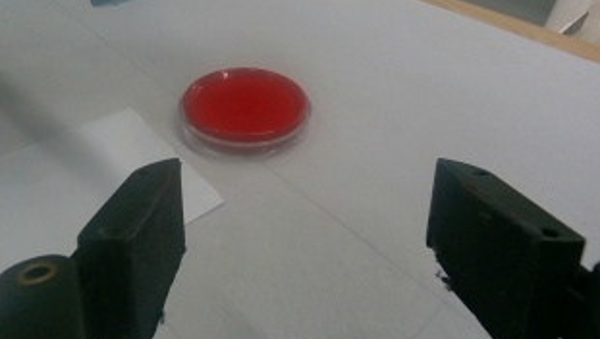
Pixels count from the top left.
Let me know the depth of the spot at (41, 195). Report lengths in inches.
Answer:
Roughly 7.9 in.
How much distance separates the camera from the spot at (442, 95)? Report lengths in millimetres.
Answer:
About 304 mm from the camera.
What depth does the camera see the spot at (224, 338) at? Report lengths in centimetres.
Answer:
Looks like 15.8 cm.
